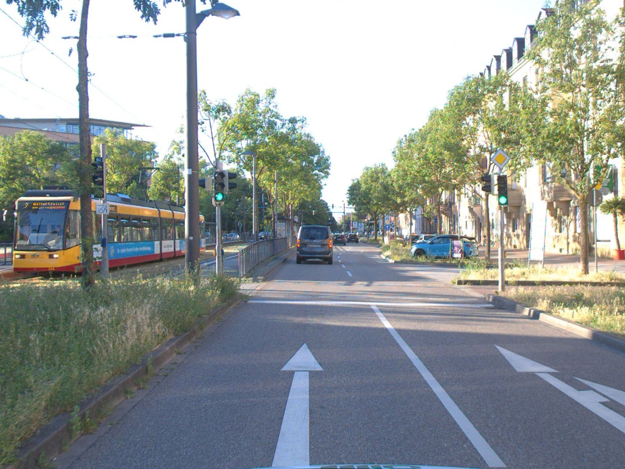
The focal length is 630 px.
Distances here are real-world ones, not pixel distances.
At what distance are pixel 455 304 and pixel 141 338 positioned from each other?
27.9 ft

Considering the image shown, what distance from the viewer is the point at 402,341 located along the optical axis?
366 inches

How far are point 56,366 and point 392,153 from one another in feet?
136

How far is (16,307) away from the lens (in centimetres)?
801

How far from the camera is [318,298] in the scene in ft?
49.8

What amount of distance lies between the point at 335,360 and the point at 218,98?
549 inches

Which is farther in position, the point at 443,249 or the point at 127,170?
the point at 127,170

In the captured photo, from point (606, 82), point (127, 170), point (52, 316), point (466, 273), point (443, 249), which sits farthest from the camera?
point (127, 170)

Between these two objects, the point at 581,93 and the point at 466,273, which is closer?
the point at 581,93

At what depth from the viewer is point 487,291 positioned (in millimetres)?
17384

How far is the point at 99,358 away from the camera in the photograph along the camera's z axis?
21.0ft

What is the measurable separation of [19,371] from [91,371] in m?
0.75

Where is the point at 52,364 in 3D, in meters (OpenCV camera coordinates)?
(-2.48, 1.18, 6.13)

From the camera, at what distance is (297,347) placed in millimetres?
8706

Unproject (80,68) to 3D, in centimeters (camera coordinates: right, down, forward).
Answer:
(-325, -221, 895)

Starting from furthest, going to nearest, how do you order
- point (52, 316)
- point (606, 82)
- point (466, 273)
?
point (466, 273)
point (606, 82)
point (52, 316)

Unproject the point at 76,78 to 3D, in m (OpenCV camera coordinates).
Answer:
(-3.23, -2.04, 8.76)

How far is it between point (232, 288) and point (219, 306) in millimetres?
1271

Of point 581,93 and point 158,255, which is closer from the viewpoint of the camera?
point 581,93

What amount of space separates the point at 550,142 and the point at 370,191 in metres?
54.1

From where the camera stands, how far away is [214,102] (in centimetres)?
2014

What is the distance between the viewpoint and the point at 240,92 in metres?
31.2

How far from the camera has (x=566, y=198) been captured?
42.6 metres
